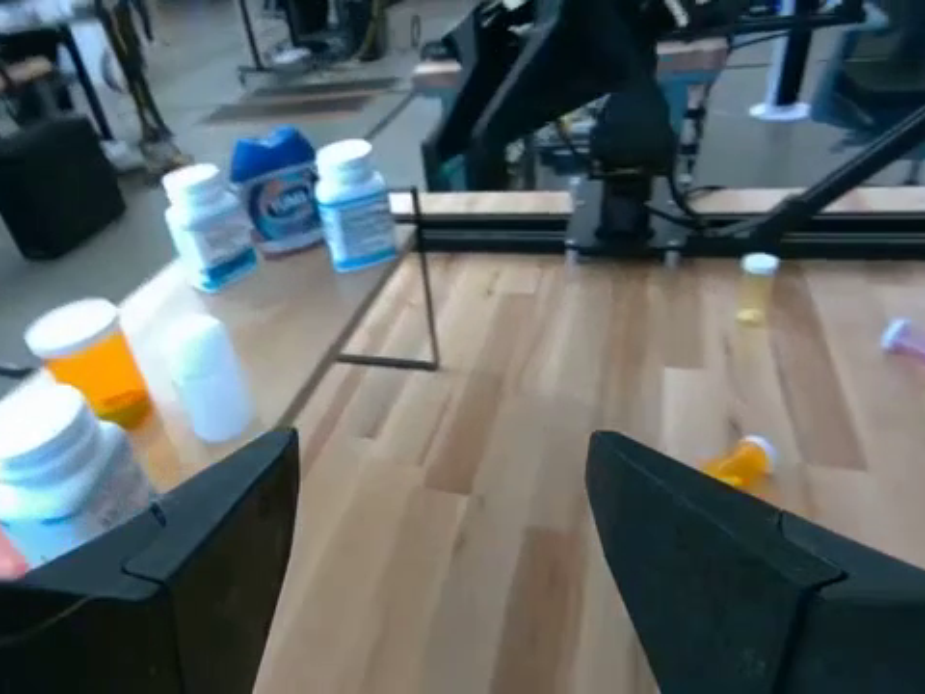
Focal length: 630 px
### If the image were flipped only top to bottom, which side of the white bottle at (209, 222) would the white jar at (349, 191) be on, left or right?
Right.

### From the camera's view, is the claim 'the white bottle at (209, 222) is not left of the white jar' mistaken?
Yes.

